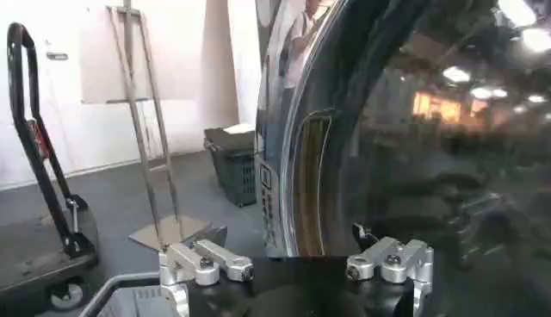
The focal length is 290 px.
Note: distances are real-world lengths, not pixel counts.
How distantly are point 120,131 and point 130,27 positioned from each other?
2.069 meters

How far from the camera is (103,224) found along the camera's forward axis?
5.168 feet

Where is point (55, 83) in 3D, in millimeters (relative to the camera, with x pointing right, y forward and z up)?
(-2051, 2591, 732)

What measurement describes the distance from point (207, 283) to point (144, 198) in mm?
2043

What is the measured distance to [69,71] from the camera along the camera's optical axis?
8.643ft

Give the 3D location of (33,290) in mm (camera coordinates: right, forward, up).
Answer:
(-712, 819, -367)

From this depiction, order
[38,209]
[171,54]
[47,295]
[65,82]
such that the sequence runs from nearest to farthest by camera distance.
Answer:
1. [47,295]
2. [171,54]
3. [38,209]
4. [65,82]

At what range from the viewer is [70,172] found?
2748 millimetres

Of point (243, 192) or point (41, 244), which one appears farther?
point (243, 192)

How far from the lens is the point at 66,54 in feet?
8.534

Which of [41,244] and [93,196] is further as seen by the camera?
[93,196]

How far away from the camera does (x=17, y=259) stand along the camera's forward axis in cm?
90.1

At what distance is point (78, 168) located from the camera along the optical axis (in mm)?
2785

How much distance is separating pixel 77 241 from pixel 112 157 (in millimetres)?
2358

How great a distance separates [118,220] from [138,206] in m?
0.204

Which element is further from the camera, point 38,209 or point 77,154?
point 77,154

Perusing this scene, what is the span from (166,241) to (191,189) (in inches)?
27.91

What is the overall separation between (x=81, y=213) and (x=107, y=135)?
77.77 inches

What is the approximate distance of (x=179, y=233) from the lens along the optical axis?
1.386 meters

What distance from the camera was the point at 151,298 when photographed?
2.319 ft

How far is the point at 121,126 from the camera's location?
295.8 cm

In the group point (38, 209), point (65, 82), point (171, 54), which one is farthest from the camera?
point (65, 82)

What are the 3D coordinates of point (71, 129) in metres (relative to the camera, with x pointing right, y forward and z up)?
(-1.984, 2.707, 0.328)
